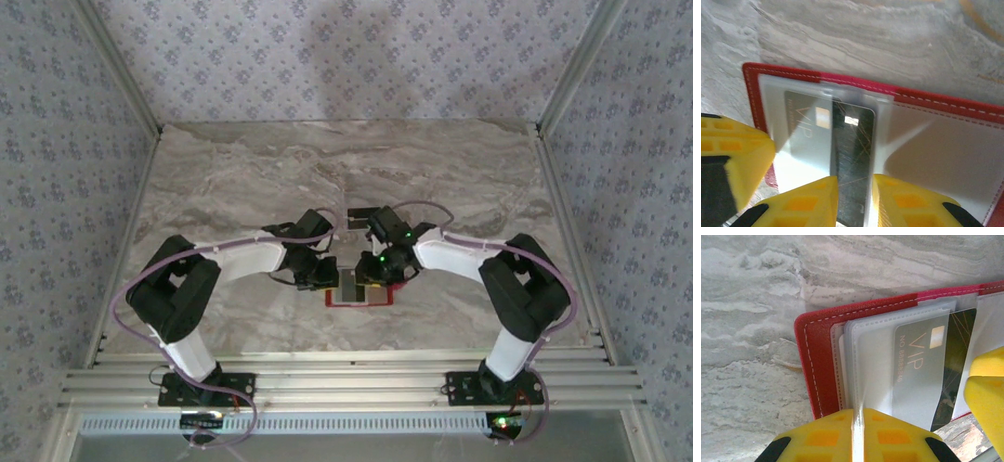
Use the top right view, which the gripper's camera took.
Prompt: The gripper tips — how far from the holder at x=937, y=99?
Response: About 56 mm.

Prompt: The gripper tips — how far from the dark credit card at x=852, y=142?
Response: About 21 mm.

